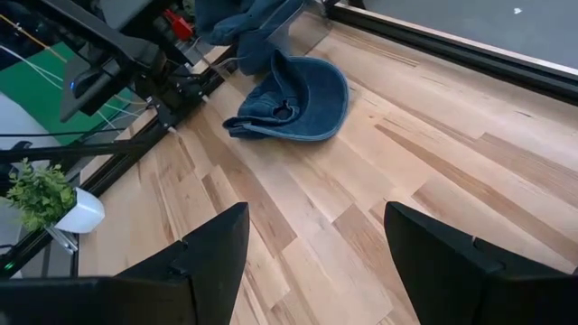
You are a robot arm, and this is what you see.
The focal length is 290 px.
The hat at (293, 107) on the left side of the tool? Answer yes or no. Yes.
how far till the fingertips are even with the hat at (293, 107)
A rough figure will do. 40 centimeters more.
